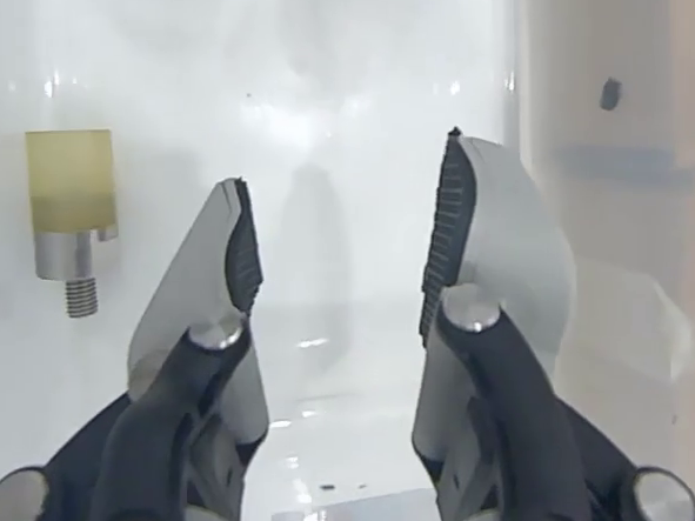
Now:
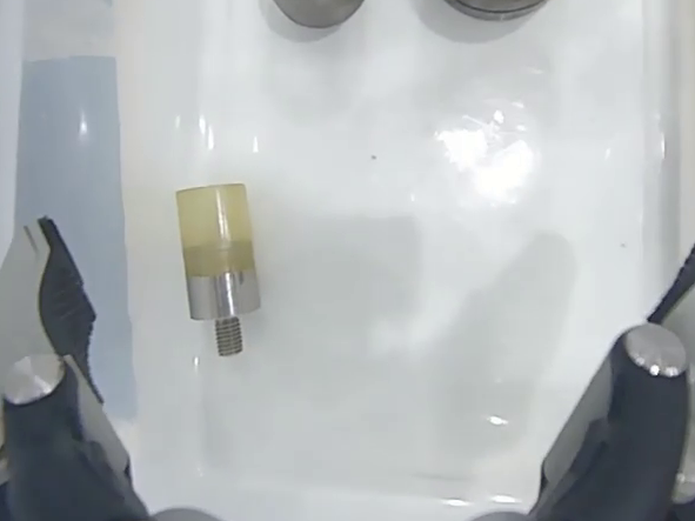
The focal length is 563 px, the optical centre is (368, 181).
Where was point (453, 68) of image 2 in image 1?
[322, 2]
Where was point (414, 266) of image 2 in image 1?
[289, 201]
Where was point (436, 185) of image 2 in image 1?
[308, 120]
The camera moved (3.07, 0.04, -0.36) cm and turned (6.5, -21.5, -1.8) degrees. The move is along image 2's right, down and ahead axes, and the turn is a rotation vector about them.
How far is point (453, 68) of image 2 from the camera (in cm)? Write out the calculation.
In image 1: (322, 2)
Lens distortion: small
Without the rotation = (322, 2) rotated by (-6.5, 21.5, 1.8) degrees = (542, 67)
Shift in x = 542 - 453 = 89 px
Pixels from centre = 542 - 368 = 174 px
Depth = (focal length * move right - pixels from centre * move ahead) / shift = (563 * 3.07 - 174 * (-0.36)) / 89 = (1728.41 - (-62.64)) / 89 = 1791.05 / 89 = 20.1 cm
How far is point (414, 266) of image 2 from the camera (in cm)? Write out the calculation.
In image 1: (289, 201)
Lens distortion: small
Without the rotation = (289, 201) rotated by (-6.5, 21.5, 1.8) degrees = (502, 268)
Shift in x = 502 - 414 = 88 px
Pixels from centre = 502 - 368 = 134 px
Depth = (focal length * move right - pixels from centre * move ahead) / shift = (563 * 3.07 - 134 * (-0.36)) / 88 = (1728.41 - (-48.24)) / 88 = 1776.65 / 88 = 20.2 cm
